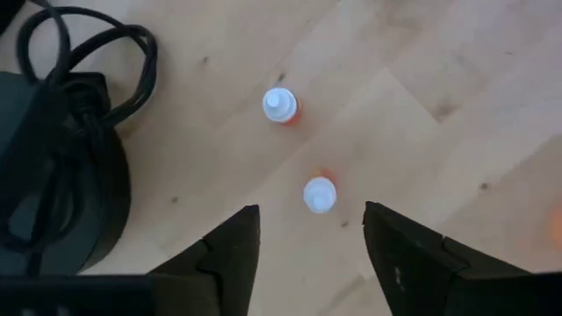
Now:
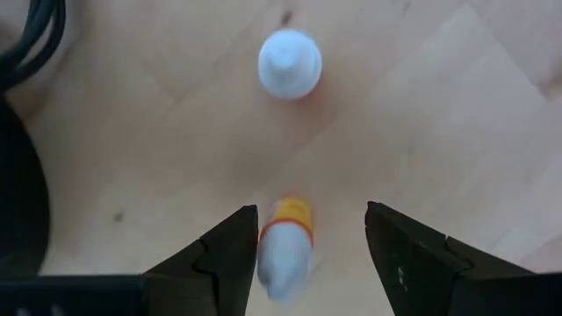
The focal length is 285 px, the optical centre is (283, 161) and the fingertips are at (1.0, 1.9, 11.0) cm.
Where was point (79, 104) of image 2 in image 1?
[157, 129]
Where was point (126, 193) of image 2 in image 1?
[182, 184]
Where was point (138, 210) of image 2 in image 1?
[189, 195]
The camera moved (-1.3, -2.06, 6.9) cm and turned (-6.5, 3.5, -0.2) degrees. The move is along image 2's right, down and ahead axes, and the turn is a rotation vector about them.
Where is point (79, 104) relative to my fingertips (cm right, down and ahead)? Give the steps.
Same point in image 1: (157, 129)
Lens distortion: small
Corrected for the turn = (157, 129) rotated by (6.5, -3.5, 0.2) degrees = (133, 94)
Shift in x = 133 - 79 = 54 px
Pixels from centre = 133 - 283 = -150 px
Depth = (focal length * move right - pixels from centre * move ahead) / shift = (285 * (-1.3) - (-150) * 6.9) / 54 = (-370.5 - (-1035)) / 54 = 664.5 / 54 = 12.3 cm
Right of the camera = (x - centre x) * depth / focal length = (79 - 283) * 12.3 / 285 = -8.8 cm
Down from the camera = (y - centre y) * depth / focal length = (104 - 161) * 12.3 / 285 = -2.5 cm
Offset = (right, down, depth) - fingertips = (-8.8, -2.5, 12.3) - (1.0, 1.9, 11.0) = (-9.8, -4.4, 1.3) cm
Between the fingers? no
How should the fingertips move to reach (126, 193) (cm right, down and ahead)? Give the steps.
Same point in image 1: (182, 184)
Lens distortion: small
Corrected for the turn = (182, 184) rotated by (6.5, -3.5, 0.2) degrees = (162, 151)
Shift in y = 151 - 193 = -42 px
Pixels from centre = 151 - 161 = -10 px
Depth = (focal length * move down - pixels from centre * move ahead) / shift = (285 * (-2.06) - (-10) * 6.9) / (-42) = (-587.1 - (-69)) / (-42) = -518.1 / (-42) = 12.3 cm
Right of the camera = (x - centre x) * depth / focal length = (126 - 283) * 12.3 / 285 = -6.8 cm
Down from the camera = (y - centre y) * depth / focal length = (193 - 161) * 12.3 / 285 = 1.4 cm
Offset = (right, down, depth) - fingertips = (-6.8, 1.4, 12.3) - (1.0, 1.9, 11.0) = (-7.8, -0.5, 1.3) cm
Between the fingers? no
